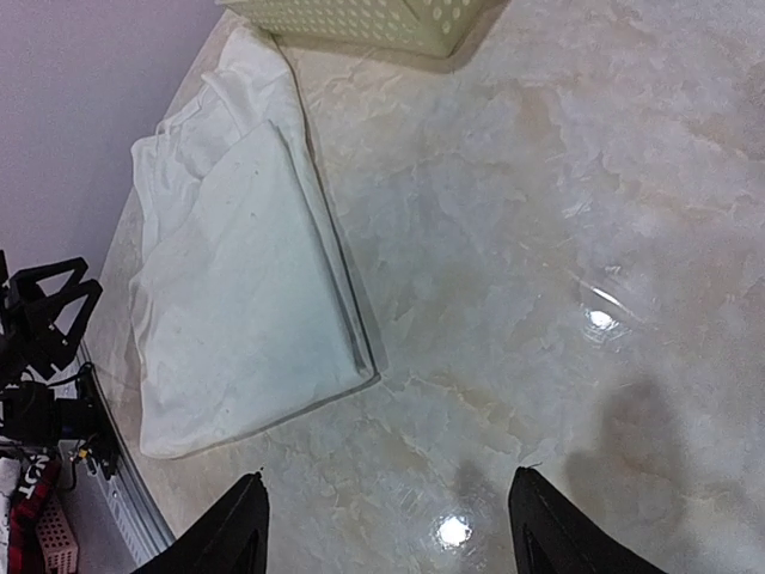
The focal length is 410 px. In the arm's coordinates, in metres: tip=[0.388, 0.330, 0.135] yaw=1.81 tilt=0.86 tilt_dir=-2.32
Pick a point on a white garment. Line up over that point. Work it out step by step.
White garment: pixel (243, 328)
Going straight down, the gripper lands at: (518, 434)
Gap right in the picture ~ -0.201 m
Gap up in the picture ~ 0.075 m
Picture right, in the arm's axes = (cos(yaw), sin(yaw)) = (cos(1.81), sin(1.81)) = (-0.237, 0.972)
Picture up, in the arm's axes = (-sin(yaw), cos(yaw)) = (-0.972, -0.237)
Move = gap right * picture right + gap up * picture up = -0.201 * (-0.237, 0.972) + 0.075 * (-0.972, -0.237) = (-0.025, -0.213) m
New position = tip + move = (0.388, 0.330) + (-0.025, -0.213) = (0.363, 0.117) m
Length of the move = sqrt((-0.025)**2 + (-0.213)**2) = 0.214 m
Lined up already (within 0.02 m)? 0.214 >= 0.02, so no
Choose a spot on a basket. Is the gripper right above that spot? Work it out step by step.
Basket: pixel (426, 26)
Going straight down, the gripper lands at: (518, 434)
Gap right in the picture ~ -0.014 m
Gap up in the picture ~ 0.246 m
Picture right, in the arm's axes = (cos(yaw), sin(yaw)) = (cos(1.81), sin(1.81)) = (-0.237, 0.972)
Picture up, in the arm's axes = (-sin(yaw), cos(yaw)) = (-0.972, -0.237)
Move = gap right * picture right + gap up * picture up = -0.014 * (-0.237, 0.972) + 0.246 * (-0.972, -0.237) = (-0.236, -0.072) m
New position = tip + move = (0.388, 0.330) + (-0.236, -0.072) = (0.152, 0.258) m
Length of the move = sqrt((-0.236)**2 + (-0.072)**2) = 0.247 m
Lined up (within 0.02 m)? 0.247 >= 0.02, so no
